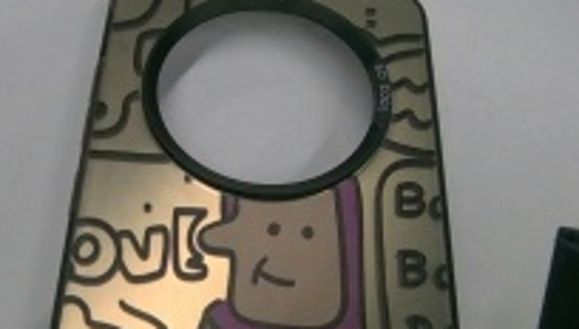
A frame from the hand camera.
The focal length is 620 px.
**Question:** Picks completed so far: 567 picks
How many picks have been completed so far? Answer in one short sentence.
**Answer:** 567 picks have been completed so far.

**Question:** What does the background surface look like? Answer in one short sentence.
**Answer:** It is a plain, pale grey-white surface.

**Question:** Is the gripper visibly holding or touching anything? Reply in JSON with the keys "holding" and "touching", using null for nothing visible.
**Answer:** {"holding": null, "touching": null}

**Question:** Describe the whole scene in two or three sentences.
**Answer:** A gold-coloured panel that looks like a phone case, with dark edges and a large round black-rimmed opening, fills most of the view. It is covered in dark cartoon-style line drawings, including a smiling face with purple around it, and some lettering. The background is plain and pale, and part of a dark object shows at the right edge.

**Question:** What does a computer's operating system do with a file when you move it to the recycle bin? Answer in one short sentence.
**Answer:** It keeps the file so that it can be restored until the bin is emptied.

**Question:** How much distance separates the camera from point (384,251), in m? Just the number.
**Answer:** 0.130

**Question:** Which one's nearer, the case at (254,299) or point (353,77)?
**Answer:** case at (254,299)

